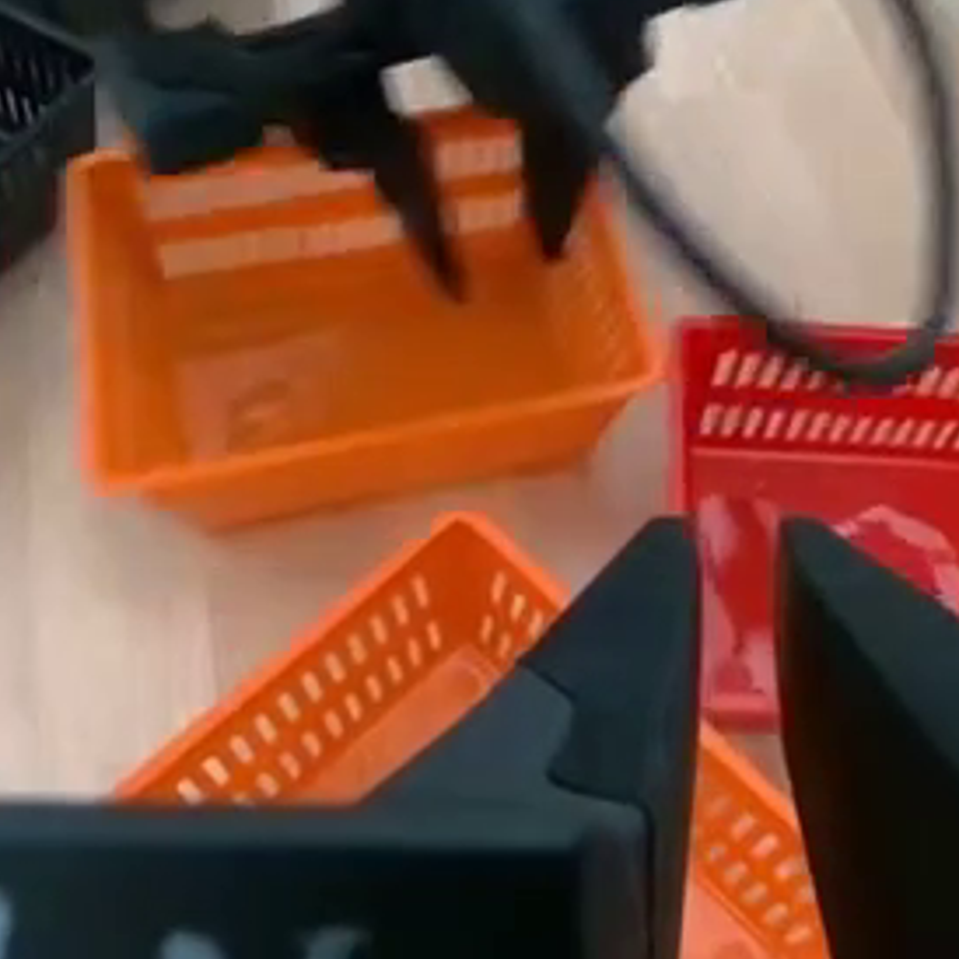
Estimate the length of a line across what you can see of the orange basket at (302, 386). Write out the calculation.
True span ≈ 15.5 cm
Edges: (82, 349), (632, 286)
Span in pixels = √((632 - 82)² + (349 - 286)²) = 554 px
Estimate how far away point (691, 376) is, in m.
0.335
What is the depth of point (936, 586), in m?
0.353
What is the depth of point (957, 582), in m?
0.354
